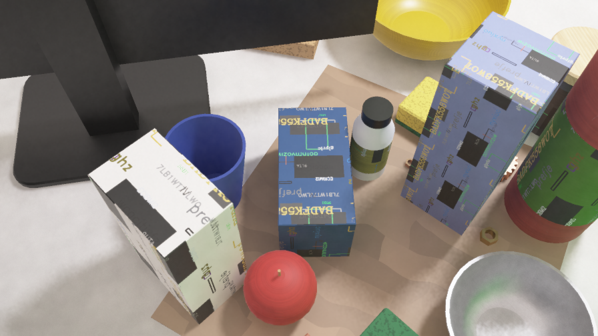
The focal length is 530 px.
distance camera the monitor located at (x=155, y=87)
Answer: About 65 cm
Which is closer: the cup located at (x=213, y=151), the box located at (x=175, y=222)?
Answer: The box
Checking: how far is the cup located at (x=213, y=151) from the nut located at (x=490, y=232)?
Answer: About 30 cm
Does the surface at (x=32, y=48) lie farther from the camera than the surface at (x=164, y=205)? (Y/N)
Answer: Y
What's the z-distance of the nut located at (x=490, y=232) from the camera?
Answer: About 55 cm
